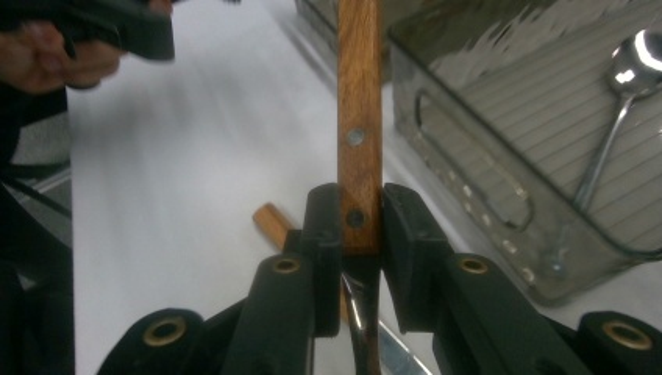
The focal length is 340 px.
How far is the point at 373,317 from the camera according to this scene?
0.09 meters

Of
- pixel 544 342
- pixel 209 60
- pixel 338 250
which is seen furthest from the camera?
pixel 209 60

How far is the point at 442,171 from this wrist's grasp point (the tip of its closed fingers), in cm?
10.6

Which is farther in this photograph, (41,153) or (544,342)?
(41,153)

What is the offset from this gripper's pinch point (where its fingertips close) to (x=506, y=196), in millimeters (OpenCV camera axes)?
(70, -3, 39)

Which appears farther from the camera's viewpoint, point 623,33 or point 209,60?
point 209,60

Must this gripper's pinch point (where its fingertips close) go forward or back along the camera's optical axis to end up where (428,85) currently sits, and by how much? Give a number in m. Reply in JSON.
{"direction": "forward", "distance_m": 0.051}

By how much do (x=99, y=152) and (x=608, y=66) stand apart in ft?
1.30

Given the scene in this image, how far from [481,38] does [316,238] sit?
0.689 feet

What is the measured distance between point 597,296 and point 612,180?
7.1 cm

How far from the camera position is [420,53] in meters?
0.21

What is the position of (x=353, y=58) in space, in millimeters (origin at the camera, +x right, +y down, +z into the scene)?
(6, -36, 95)

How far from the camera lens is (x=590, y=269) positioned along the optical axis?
0.12m

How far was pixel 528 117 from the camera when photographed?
22.6cm

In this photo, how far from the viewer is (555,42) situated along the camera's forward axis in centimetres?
25.7

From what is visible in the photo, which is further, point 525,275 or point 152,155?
point 152,155

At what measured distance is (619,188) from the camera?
19.1cm

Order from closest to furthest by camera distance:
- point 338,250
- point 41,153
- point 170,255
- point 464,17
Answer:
point 338,250
point 464,17
point 170,255
point 41,153

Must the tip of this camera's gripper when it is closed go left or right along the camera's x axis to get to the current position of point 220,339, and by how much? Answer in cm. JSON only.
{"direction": "left", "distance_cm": 2.9}

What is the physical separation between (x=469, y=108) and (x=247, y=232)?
15.0 cm

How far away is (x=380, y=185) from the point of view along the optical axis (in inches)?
3.54

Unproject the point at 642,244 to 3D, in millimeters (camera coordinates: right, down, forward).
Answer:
(160, 29, 173)

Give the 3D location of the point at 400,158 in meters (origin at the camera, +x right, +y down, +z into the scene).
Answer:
(0.047, -0.020, 0.230)

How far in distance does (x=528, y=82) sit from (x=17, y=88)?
367 mm

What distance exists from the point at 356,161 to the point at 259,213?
0.448 feet

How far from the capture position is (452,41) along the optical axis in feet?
0.69

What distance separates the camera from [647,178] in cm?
19.1
